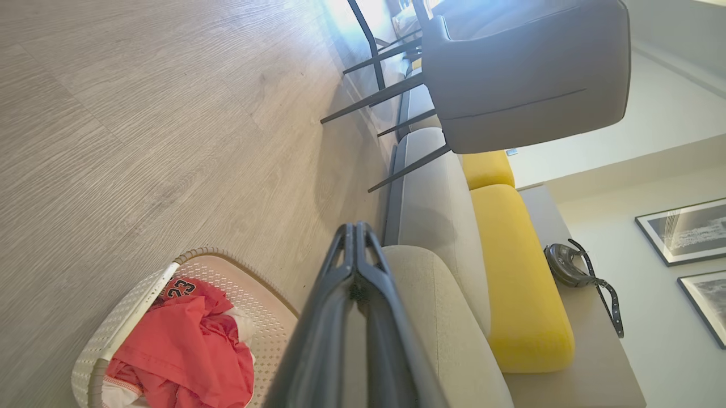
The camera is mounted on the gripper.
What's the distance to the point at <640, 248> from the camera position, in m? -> 2.073 m.
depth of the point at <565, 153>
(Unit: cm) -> 255.2 cm.
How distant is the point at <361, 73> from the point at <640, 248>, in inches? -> 99.0 in.
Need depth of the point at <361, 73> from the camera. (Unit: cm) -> 164.6 cm.
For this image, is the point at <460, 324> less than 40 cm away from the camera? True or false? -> False.
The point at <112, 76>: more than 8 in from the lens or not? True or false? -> True.
